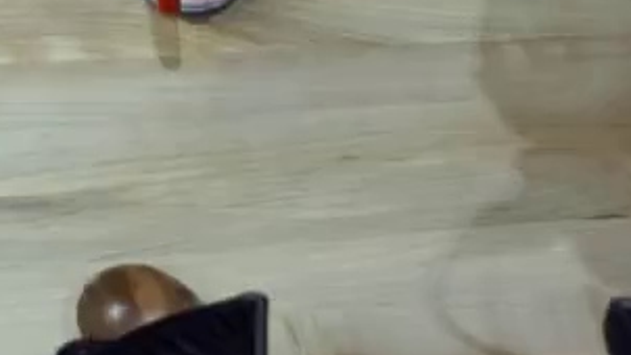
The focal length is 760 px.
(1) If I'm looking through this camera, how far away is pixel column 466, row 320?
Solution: about 47.6 centimetres
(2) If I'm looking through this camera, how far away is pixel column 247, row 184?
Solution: about 48.7 centimetres
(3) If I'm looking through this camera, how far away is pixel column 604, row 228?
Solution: about 51.6 centimetres
